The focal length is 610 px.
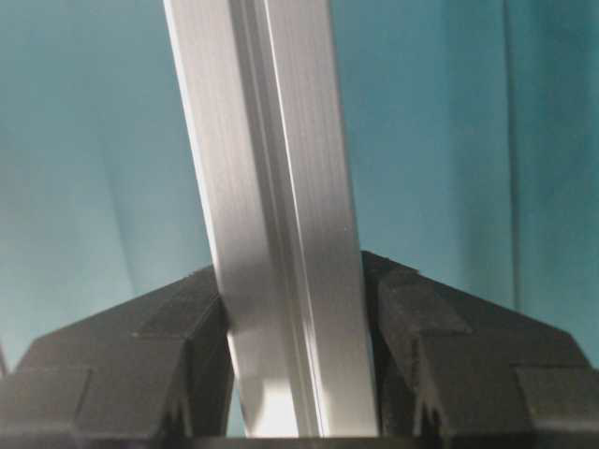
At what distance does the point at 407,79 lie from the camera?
0.478m

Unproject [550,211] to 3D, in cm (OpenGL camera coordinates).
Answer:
(21.2, 1.8, -50.5)

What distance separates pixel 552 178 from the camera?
49.6 centimetres

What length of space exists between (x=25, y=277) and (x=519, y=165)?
1.413 ft

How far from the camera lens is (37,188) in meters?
0.510

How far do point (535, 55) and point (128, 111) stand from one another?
12.69 inches

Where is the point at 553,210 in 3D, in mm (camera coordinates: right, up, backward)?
(214, 19, -504)

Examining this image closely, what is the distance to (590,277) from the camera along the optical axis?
0.521 metres

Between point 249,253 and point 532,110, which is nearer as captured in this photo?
point 249,253

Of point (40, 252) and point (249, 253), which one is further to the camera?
point (40, 252)

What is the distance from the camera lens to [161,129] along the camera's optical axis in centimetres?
49.4

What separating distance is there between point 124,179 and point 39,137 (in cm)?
7.5

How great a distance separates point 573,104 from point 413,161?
0.130m

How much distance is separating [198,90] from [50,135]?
431mm

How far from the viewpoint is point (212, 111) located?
111 millimetres

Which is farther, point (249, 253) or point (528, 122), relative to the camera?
point (528, 122)

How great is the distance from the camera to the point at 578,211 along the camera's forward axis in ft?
1.652

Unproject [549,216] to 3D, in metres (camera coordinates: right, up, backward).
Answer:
(0.211, 0.014, -0.506)

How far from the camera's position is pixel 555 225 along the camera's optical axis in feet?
1.668

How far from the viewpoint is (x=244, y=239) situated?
0.117 m

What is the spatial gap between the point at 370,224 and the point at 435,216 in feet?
0.181
